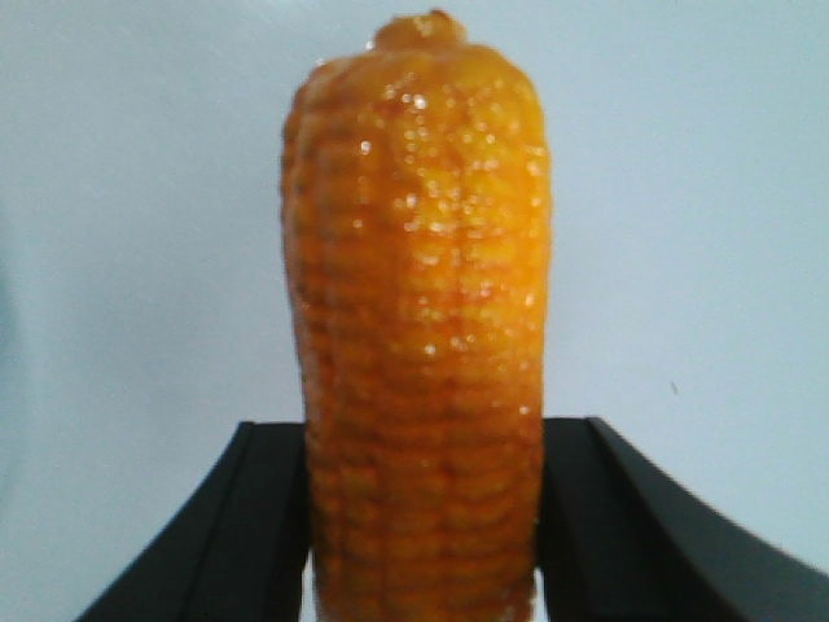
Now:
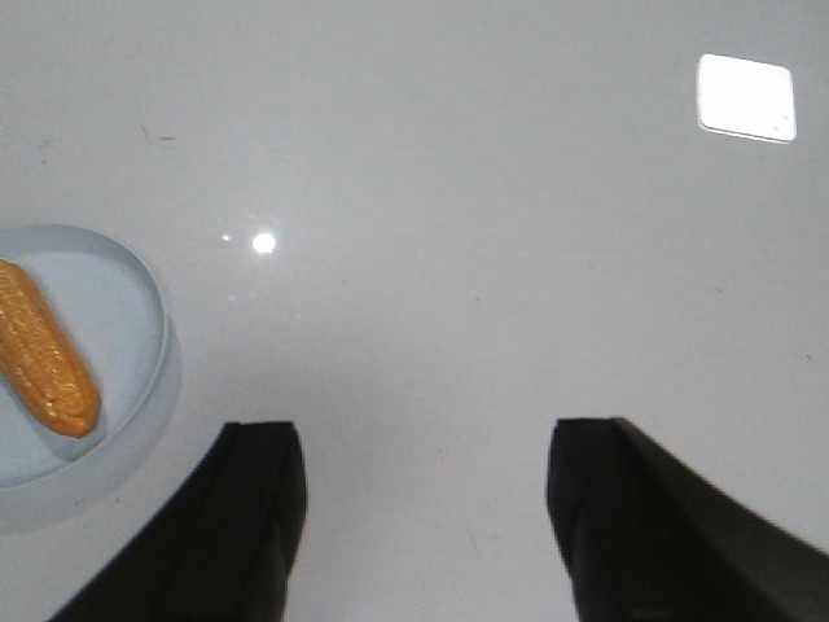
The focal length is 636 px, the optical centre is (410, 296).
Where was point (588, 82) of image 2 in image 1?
out of view
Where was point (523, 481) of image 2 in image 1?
out of view
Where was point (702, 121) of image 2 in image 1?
out of view
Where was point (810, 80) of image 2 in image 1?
out of view
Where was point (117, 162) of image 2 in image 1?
out of view
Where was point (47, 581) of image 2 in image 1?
out of view
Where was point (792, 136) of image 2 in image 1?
out of view
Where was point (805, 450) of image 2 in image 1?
out of view
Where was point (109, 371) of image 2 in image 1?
out of view
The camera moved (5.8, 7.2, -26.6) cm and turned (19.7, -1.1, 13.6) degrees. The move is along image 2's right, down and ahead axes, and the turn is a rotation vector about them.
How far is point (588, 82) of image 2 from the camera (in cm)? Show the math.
In image 1: out of view, so can't triangulate
Estimated depth ~ 56.6 cm
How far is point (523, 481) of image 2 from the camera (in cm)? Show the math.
In image 1: out of view, so can't triangulate
Estimated depth ~ 41.1 cm
